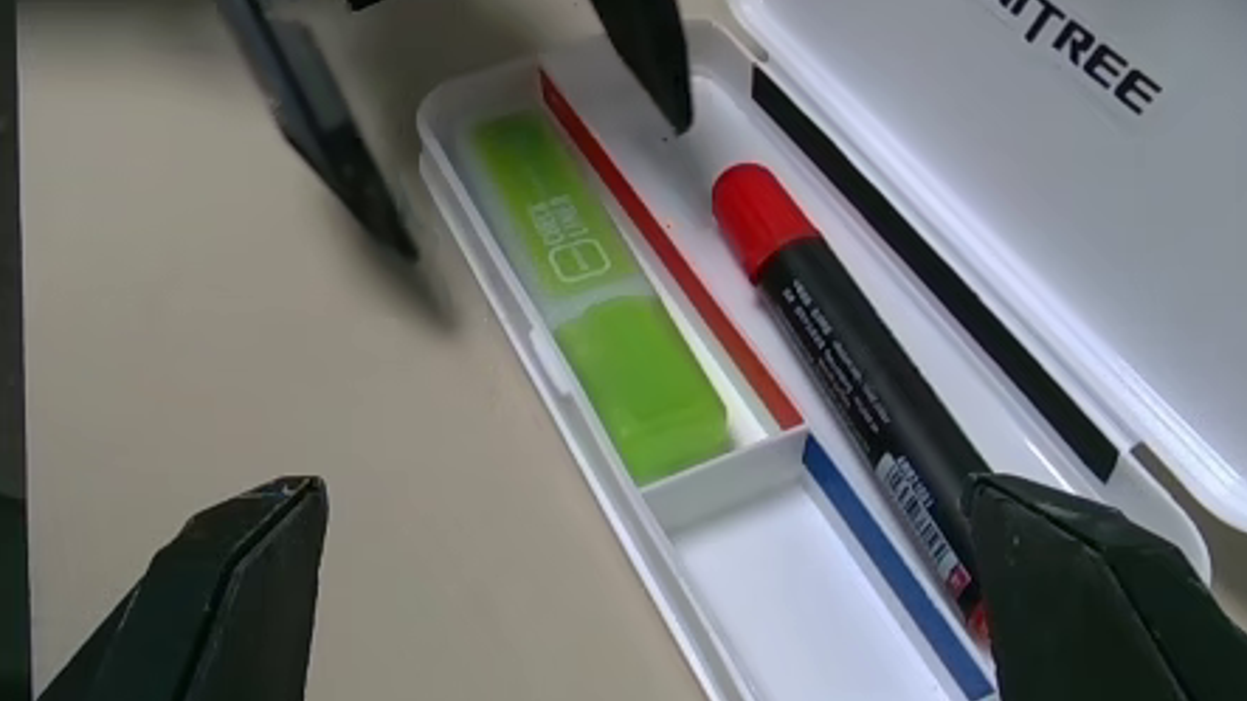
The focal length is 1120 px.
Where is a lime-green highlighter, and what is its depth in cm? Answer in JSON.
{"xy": [629, 356], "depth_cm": 21.9}
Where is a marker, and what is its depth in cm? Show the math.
Pixel: (910, 440)
Edges: (839, 417), (915, 369)
Span in pixels = √((915 − 839)² + (417 − 369)²) = 90 px
Actual span ≈ 1.7 cm
Depth = focal length × actual span / span in pixels = 1120 × 1.7 / 90 = 21.2 cm
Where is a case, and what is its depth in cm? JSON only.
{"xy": [1113, 80], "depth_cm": 19.1}
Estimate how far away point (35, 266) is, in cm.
26.7
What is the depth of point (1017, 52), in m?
0.210
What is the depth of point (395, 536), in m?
0.214
